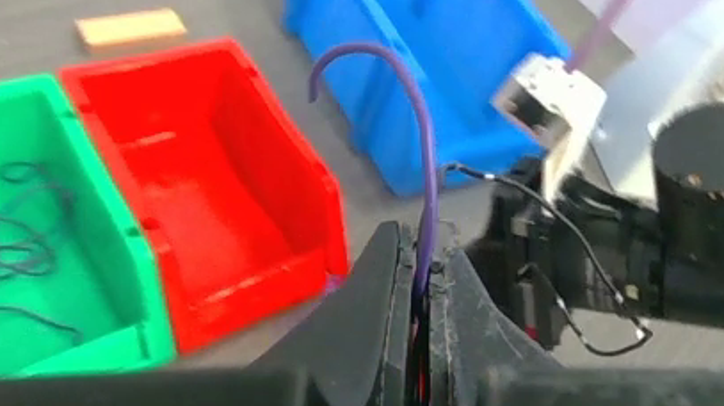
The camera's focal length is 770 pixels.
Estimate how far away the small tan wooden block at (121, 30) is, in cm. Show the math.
Real size ~ 7.7 cm
Opposite edges: (80, 36), (182, 23)
Apparent size = sqrt((182 - 80)**2 + (36 - 23)**2) = 103 px
Distance from the camera = focal length * real size / apparent size = 770 * 7.7 / 103 = 57.6 cm
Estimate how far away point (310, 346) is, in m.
0.09
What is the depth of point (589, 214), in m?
0.41
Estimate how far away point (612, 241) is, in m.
0.40
